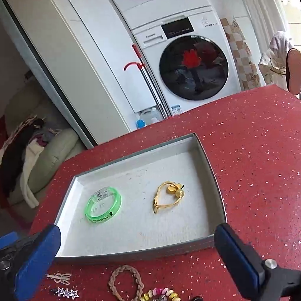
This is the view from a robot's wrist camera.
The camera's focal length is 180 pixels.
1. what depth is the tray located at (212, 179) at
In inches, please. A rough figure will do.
10 in
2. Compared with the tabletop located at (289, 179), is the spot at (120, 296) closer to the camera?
Yes
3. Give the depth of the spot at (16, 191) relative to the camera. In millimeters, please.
967 mm
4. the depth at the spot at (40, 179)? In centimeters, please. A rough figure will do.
95 cm
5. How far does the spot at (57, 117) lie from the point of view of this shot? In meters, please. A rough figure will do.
1.32 m
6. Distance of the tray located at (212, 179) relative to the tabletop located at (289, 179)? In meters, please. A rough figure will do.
0.13 m
